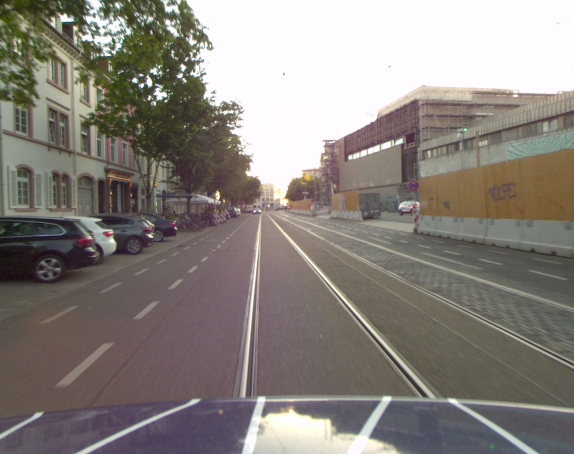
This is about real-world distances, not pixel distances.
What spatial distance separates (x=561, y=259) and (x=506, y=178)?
135 inches

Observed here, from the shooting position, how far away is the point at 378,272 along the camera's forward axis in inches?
376

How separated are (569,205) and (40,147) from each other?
2090cm

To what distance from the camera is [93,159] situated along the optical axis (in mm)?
22534

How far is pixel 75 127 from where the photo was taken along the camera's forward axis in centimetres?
2026

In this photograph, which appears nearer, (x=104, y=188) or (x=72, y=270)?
(x=72, y=270)

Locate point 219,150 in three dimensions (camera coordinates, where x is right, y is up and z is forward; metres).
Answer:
(-5.84, 6.47, 30.93)

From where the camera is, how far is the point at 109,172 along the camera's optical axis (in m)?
24.5

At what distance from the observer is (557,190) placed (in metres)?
11.2

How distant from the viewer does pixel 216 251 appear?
14612 mm

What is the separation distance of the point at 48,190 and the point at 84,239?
11611 mm

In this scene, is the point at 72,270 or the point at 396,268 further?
the point at 396,268

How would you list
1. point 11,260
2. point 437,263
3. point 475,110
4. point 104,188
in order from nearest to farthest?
point 11,260 < point 437,263 < point 104,188 < point 475,110

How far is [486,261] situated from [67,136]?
20.6 metres

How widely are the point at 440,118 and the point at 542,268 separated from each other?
62414 millimetres

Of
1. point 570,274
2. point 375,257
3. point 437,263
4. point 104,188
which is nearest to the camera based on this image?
point 570,274

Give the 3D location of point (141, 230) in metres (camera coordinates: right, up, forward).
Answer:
(-5.41, -0.12, 13.27)

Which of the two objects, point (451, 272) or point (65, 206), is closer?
point (451, 272)

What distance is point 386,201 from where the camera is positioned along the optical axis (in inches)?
2359

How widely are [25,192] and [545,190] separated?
20.4 meters

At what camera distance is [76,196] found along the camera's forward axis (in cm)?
2020

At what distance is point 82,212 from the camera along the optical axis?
853 inches

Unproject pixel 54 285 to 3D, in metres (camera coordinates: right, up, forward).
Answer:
(-5.33, -1.31, 8.13)
